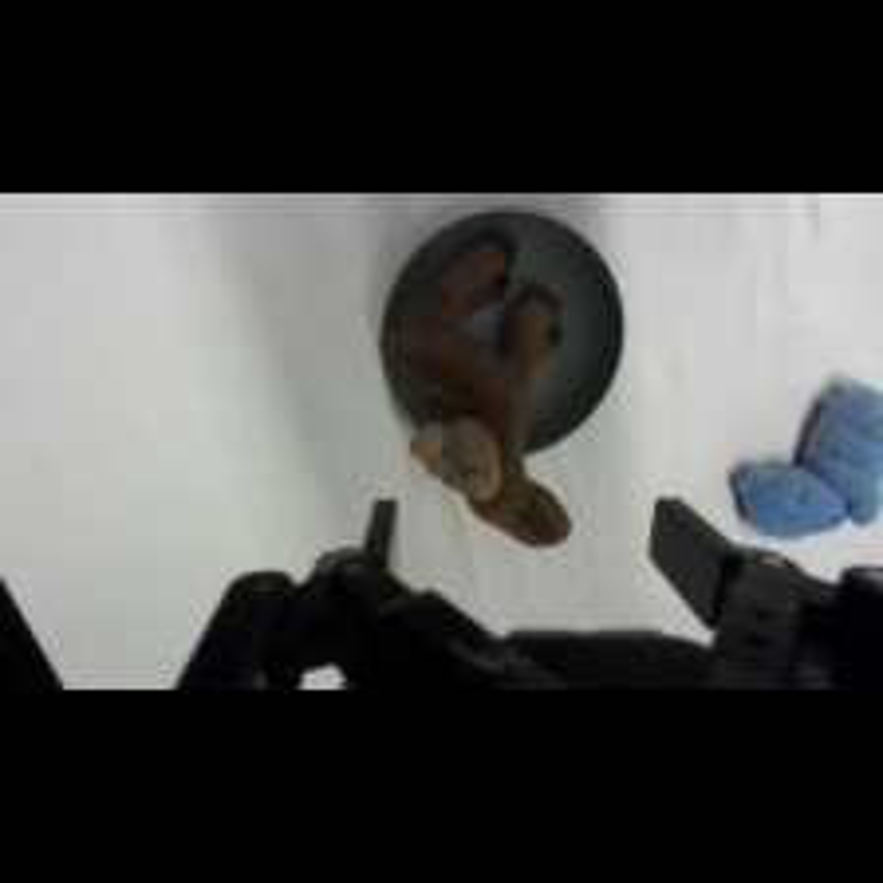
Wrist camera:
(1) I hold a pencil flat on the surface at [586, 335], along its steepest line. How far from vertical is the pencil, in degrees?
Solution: 30°
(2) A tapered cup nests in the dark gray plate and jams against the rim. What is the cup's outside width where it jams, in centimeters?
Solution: 15.9 centimetres
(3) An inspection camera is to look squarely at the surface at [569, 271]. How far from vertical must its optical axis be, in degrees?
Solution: 63°
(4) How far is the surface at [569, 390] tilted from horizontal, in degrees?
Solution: 65°
